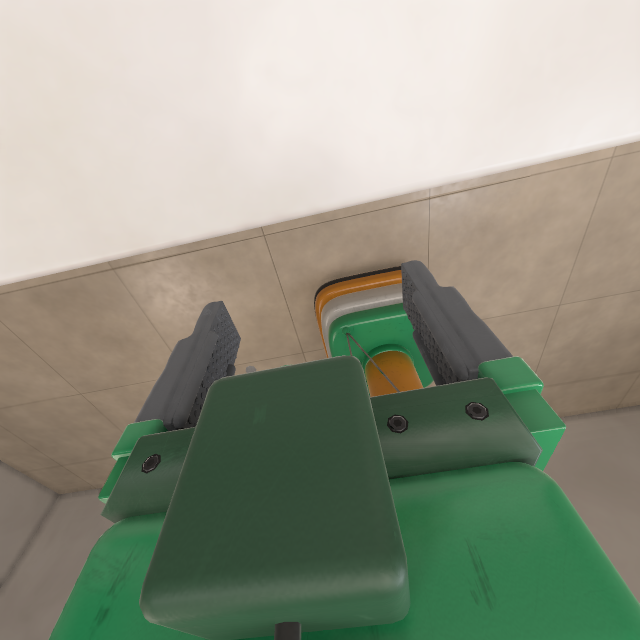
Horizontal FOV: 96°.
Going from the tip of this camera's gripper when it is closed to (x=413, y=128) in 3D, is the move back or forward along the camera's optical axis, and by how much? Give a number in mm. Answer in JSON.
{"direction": "forward", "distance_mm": 84}

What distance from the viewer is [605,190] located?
3.319 feet

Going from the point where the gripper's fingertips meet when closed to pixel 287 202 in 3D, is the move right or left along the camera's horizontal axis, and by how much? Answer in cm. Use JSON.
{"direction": "left", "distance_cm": 2.8}

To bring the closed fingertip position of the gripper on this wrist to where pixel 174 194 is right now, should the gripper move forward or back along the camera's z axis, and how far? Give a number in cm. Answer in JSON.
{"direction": "forward", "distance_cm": 10.6}

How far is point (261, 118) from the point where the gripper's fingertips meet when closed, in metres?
0.18

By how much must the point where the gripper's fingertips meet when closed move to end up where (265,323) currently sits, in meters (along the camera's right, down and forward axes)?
(-0.242, 0.025, 1.131)

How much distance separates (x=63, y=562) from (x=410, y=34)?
9.288 ft

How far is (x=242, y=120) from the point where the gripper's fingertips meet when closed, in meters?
0.18

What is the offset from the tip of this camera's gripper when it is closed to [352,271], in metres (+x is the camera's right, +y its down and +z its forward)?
(0.134, -0.186, 0.997)

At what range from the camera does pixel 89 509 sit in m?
2.00

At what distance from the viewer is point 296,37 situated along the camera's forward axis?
0.21 m

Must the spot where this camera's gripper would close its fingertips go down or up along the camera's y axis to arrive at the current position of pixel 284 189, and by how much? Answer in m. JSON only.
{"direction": "up", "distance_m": 0.112}

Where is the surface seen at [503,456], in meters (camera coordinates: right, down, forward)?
(0.036, 0.027, 0.056)

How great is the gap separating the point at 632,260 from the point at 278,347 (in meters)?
1.55

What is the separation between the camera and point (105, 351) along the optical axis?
4.406ft

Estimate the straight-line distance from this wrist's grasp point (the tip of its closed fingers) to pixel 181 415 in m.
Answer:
0.09

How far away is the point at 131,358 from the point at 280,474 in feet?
5.31

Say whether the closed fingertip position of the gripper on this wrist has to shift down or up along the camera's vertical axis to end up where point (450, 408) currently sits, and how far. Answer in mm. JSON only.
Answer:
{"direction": "down", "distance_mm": 30}

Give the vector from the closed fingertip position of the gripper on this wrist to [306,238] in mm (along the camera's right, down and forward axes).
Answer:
(-47, -293, 907)

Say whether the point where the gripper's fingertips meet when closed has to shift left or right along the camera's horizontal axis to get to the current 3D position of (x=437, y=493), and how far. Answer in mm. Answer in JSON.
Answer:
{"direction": "right", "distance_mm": 24}
